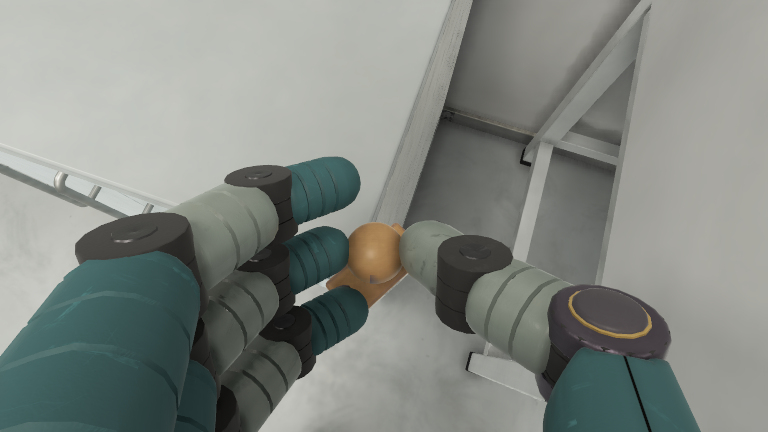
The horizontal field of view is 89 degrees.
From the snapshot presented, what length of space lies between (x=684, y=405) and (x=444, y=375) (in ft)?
3.58

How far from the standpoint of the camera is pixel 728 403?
0.27 meters

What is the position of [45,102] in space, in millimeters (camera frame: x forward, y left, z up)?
(352, 302, 101)

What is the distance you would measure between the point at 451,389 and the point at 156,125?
1.02m

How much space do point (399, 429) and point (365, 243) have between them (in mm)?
1046

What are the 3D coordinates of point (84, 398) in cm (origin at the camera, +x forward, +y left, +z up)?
(6.0, 4.6, -2.8)

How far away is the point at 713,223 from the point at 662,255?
0.06 metres

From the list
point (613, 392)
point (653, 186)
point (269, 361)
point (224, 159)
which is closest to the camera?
point (613, 392)

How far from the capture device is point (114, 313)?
3.06 inches

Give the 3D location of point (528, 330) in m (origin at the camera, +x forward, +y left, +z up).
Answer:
(0.134, -0.049, -0.039)

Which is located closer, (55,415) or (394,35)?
(55,415)

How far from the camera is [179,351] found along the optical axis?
0.09 meters

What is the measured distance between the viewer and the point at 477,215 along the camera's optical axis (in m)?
1.25

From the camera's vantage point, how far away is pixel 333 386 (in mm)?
1100

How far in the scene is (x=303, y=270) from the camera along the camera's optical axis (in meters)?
0.18

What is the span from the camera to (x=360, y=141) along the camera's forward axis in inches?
13.54

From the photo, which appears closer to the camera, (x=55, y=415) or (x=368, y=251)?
(x=55, y=415)

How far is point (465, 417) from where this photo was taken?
1.08m

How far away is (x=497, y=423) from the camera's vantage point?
107.7 centimetres

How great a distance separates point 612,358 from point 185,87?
15.02 inches

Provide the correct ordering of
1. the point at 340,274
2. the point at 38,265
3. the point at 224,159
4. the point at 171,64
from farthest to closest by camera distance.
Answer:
1. the point at 38,265
2. the point at 171,64
3. the point at 224,159
4. the point at 340,274

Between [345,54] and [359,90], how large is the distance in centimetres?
4.1

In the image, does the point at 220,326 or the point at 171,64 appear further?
the point at 171,64
